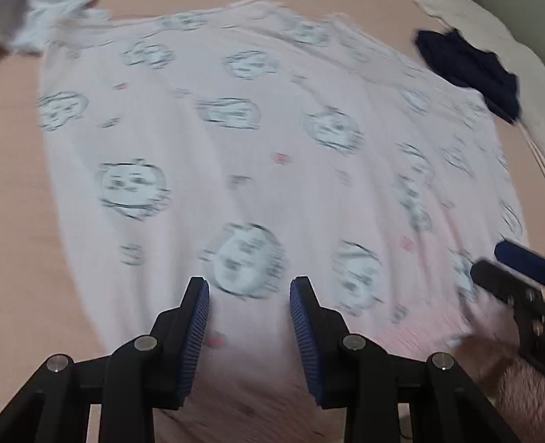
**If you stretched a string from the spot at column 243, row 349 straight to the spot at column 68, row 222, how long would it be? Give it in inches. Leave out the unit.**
4.7

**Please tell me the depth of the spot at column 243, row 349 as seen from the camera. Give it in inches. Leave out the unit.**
5.6

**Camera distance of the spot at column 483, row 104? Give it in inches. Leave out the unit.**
13.7

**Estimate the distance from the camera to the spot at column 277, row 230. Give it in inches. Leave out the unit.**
6.8

